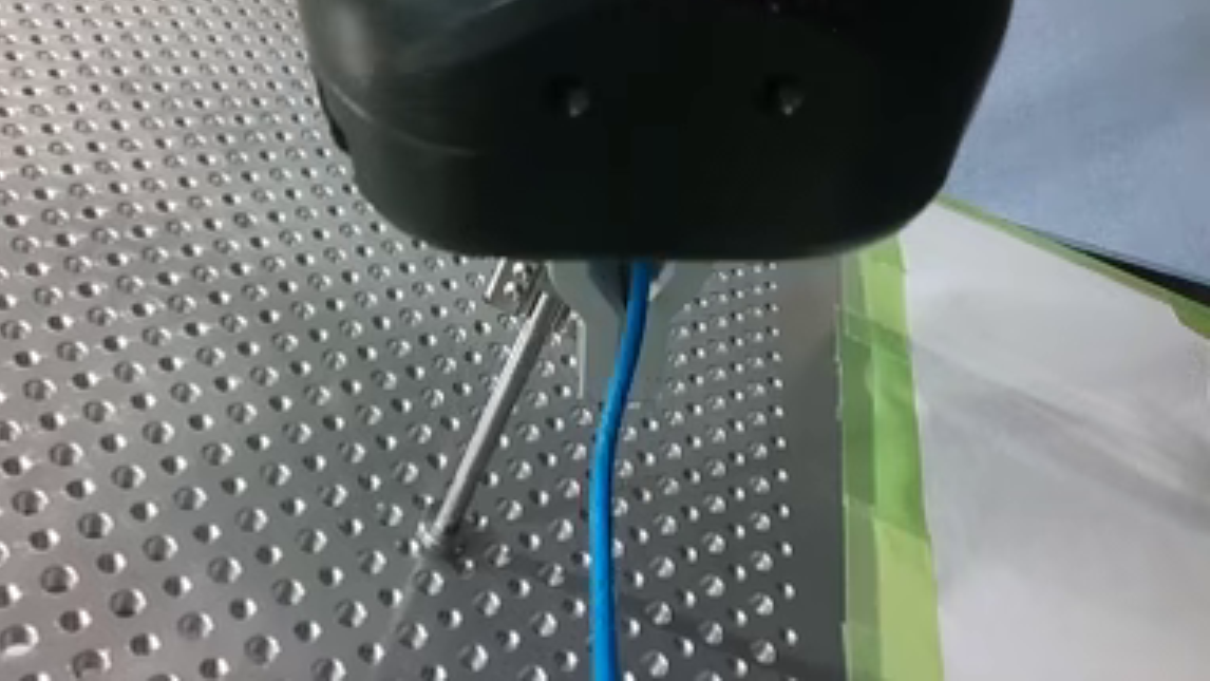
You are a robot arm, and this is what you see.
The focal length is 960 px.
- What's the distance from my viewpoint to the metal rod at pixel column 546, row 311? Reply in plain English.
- The distance from the camera to the metal rod at pixel column 546, row 311 is 10.2 inches.
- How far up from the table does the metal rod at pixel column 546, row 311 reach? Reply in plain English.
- As it sits, the metal rod at pixel column 546, row 311 is 4.4 inches tall.
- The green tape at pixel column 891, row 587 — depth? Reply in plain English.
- By my estimate, the green tape at pixel column 891, row 587 is 15.2 inches from the camera.
